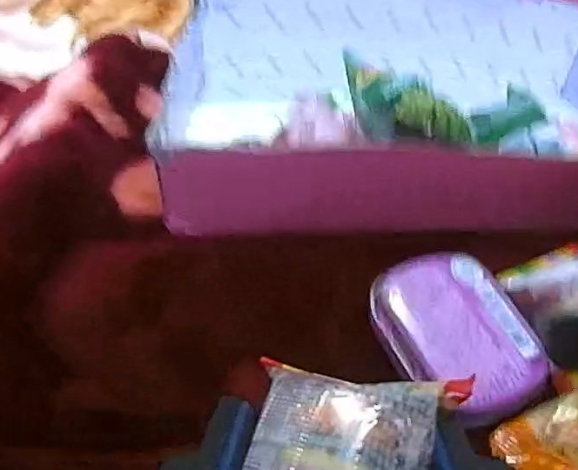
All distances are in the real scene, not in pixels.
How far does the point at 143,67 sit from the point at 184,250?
19.0cm

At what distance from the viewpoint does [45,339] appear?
6.42 inches

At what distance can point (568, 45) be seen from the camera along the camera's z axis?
13.46 inches

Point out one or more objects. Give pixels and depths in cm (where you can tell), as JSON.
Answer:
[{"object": "clear snack packet", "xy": [336, 466]}, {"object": "pink box", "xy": [423, 196], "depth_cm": 22.5}]

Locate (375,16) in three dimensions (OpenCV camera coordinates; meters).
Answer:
(0.056, -0.148, 0.337)

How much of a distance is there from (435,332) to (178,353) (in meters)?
0.082

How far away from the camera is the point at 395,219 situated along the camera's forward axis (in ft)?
0.762

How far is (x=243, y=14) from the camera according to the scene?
331mm

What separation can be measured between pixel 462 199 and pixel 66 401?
17.7 cm

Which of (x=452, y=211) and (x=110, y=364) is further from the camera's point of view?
(x=452, y=211)

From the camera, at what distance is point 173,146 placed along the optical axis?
0.684 ft

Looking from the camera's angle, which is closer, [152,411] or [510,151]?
[152,411]

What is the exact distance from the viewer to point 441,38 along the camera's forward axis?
34.6cm

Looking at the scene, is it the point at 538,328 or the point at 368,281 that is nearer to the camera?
the point at 538,328

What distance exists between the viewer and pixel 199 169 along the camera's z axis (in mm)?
215

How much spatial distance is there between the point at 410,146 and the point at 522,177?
0.056 m

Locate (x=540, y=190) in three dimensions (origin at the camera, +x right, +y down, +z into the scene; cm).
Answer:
(11.3, -2.2, 22.3)

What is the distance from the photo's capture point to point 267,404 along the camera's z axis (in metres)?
0.104
